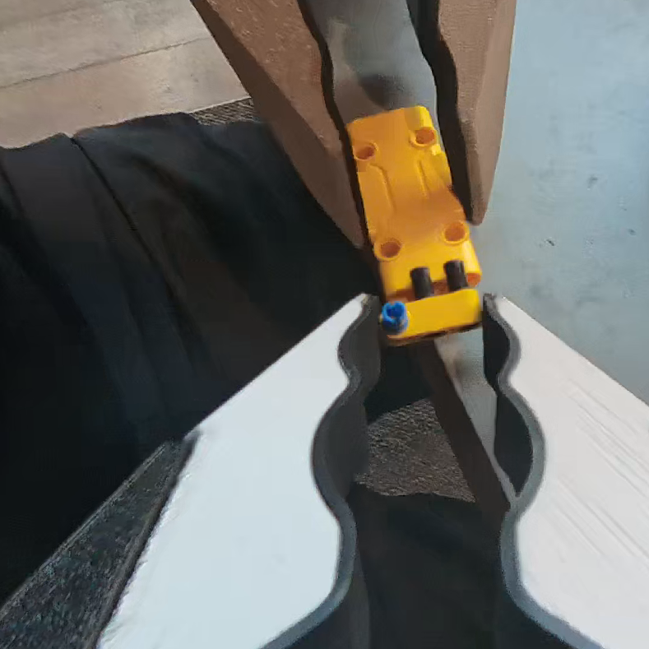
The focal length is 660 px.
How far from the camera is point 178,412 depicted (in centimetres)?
26.3

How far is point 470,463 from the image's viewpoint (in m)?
0.150

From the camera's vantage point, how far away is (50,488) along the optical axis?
208 mm

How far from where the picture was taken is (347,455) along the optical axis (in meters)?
0.102

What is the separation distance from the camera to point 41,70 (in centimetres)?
127.8

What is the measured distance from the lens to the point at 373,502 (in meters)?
0.276

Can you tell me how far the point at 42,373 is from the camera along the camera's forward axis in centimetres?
23.3

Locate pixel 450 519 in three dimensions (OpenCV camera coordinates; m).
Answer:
(0.056, 0.088, 0.280)

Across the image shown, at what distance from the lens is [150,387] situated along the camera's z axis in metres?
0.264

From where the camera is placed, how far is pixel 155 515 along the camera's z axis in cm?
8.5
